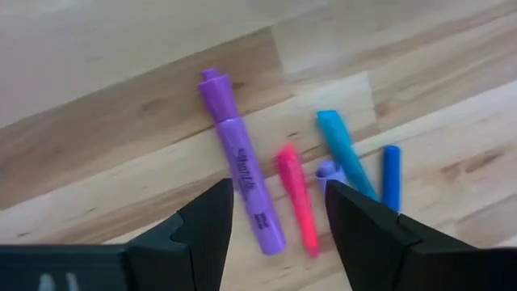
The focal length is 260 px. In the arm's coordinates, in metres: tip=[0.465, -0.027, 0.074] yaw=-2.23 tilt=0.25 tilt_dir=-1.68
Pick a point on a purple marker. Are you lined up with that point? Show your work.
Purple marker: pixel (241, 164)
Where the gripper would land: (259, 161)
Error right in the image ~ -0.011 m
Error up in the image ~ 0.000 m
Image right, in the arm's axes = (cos(yaw), sin(yaw)) = (cos(-2.23), sin(-2.23)) = (-0.612, -0.790)
Image up, in the arm's axes = (-sin(yaw), cos(yaw)) = (0.790, -0.612)
Move = error right * image right + error up * image up = -0.011 * (-0.612, -0.790) + 0.000 * (0.790, -0.612) = (0.007, 0.009) m
Goal = tip + move = (0.465, -0.027) + (0.007, 0.009) = (0.472, -0.018) m
Length of the move = sqrt(0.007**2 + 0.009**2) = 0.011 m
Lined up (within 0.02 m)? 0.011 < 0.02, so yes
